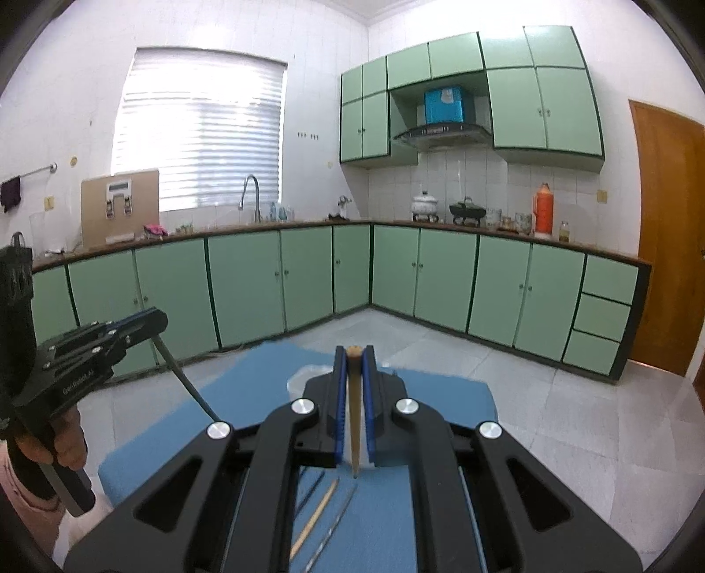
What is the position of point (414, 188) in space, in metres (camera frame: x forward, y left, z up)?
(2.449, -0.579, 0.973)

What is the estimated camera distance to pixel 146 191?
1178mm

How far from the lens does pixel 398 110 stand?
202.4cm

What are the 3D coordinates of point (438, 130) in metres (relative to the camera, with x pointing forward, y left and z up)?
(1.685, -0.617, 1.168)

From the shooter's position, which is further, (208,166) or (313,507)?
(208,166)

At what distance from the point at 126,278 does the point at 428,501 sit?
62.25 inches

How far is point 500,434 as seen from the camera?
6.2 centimetres

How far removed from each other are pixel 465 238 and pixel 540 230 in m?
0.52

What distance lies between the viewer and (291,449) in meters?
0.06

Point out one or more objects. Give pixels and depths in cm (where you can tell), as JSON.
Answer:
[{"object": "dark chopstick", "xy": [187, 381]}, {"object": "blue table", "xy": [185, 423], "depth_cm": 38.3}, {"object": "wooden chopstick", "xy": [354, 423]}]

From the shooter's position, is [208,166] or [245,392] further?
[208,166]

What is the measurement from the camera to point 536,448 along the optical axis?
0.80 m

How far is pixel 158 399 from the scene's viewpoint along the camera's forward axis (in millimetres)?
1055

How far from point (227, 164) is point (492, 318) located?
2.24 metres

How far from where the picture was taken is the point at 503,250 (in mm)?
1490

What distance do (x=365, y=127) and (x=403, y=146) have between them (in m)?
0.39

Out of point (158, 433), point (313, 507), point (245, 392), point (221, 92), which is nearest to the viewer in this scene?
point (313, 507)

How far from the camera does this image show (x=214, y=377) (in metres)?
1.32
